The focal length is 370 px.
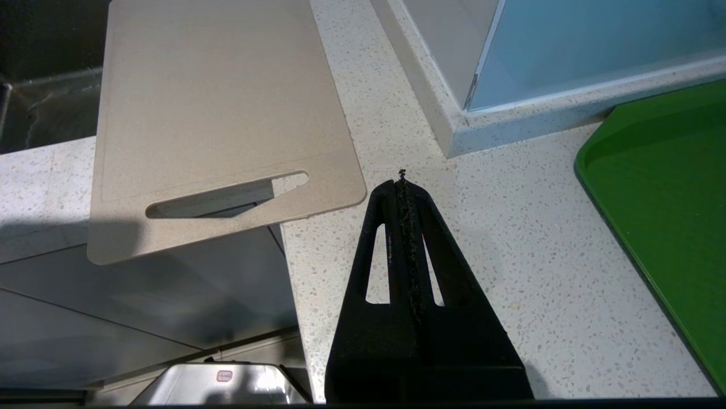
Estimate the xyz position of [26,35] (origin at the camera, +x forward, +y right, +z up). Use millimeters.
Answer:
(652, -593, 299)

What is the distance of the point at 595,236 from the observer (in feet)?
1.024

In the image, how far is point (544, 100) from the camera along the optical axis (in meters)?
0.336

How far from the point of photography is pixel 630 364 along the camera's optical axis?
26.2 centimetres

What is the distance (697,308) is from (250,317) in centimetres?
74.5

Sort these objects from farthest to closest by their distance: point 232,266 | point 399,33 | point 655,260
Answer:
point 232,266 → point 399,33 → point 655,260

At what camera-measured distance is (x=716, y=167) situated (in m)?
0.342

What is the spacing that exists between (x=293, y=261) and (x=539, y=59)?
26.1cm

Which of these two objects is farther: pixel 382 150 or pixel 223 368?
pixel 223 368

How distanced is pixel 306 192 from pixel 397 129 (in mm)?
114

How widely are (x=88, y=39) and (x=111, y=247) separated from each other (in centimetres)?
57.6

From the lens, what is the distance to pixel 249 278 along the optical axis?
0.589 meters

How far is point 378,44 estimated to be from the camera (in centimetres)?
43.2

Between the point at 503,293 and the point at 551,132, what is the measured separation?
6.97 inches

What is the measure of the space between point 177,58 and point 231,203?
0.679ft

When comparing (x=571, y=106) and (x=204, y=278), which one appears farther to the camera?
(x=204, y=278)

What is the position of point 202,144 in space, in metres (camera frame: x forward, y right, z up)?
(0.367, -0.160, 0.060)

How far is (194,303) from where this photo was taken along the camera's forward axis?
2.067 ft

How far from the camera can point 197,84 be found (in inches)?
15.96

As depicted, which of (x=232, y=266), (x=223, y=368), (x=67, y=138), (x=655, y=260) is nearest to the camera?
(x=655, y=260)

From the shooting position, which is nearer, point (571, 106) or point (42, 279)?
point (571, 106)

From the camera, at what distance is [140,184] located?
347 mm

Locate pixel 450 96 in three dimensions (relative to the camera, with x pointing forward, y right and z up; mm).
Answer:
(336, 81, 99)
